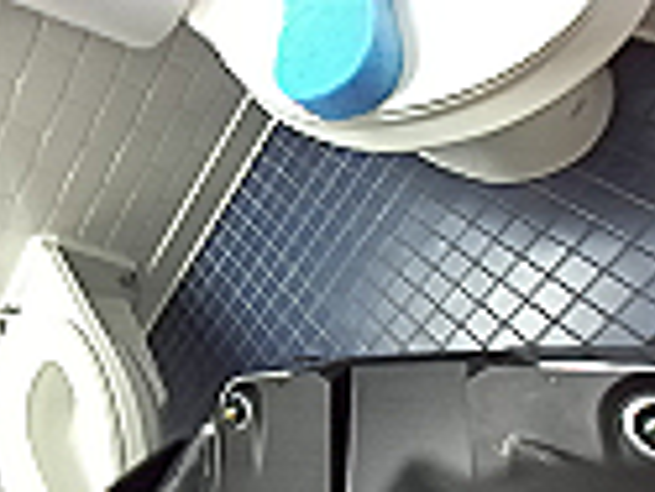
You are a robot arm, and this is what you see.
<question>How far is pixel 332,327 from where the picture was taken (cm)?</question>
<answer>approx. 99.6cm</answer>
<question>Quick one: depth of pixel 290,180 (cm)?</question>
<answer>approx. 113.3cm</answer>
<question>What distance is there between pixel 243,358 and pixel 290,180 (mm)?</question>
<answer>approx. 461mm</answer>
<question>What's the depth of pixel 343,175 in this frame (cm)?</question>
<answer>approx. 104.3cm</answer>
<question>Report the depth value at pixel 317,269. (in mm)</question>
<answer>approx. 1043mm</answer>
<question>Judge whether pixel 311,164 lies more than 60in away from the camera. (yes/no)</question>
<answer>no</answer>
